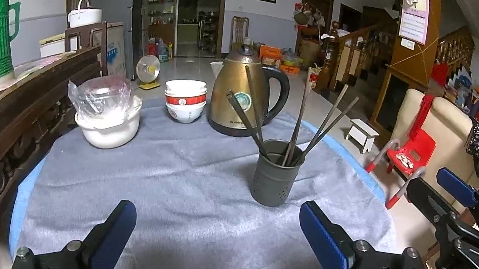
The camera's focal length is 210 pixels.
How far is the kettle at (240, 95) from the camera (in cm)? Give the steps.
Actual size ≈ 23.1 cm
Edges: (211, 126), (270, 66)
Size in the image = √((270 - 211)² + (126 - 66)²) = 84 px
Depth = focal length × actual size / size in the image = 210 × 23.1 / 84 = 57.8 cm
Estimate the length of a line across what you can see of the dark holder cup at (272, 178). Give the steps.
Actual size ≈ 12.4 cm
Edges: (263, 204), (287, 141)
Size in the image = √((287 - 263)² + (204 - 141)²) = 67 px
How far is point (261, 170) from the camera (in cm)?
33.6
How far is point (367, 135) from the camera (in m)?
1.541
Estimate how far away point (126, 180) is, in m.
0.390
